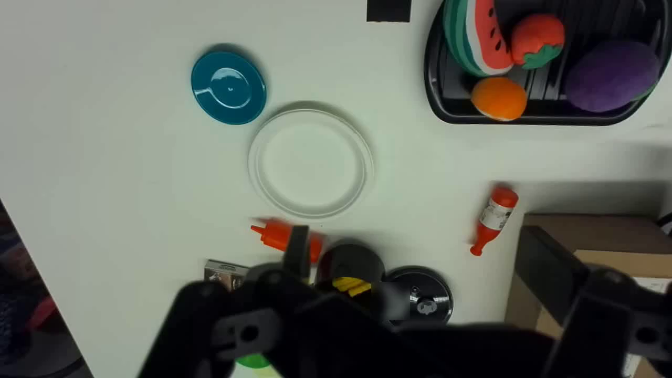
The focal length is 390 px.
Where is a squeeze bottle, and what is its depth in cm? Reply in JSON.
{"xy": [279, 234], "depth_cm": 59.1}
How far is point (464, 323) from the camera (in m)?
0.678
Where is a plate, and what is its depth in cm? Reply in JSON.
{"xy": [311, 163], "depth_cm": 55.1}
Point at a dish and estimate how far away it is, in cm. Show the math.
Location: (229, 86)
Edge pixels: (191, 87), (265, 87)
Size in pixels = 265 − 191 = 74 px
True size ≈ 9.9 cm
Depth = focal length × true size / size in pixels = 390 × 9.9 / 74 = 52.2 cm
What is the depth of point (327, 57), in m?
0.479
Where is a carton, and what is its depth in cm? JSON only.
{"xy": [604, 231], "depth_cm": 49.9}
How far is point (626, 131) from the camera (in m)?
0.487
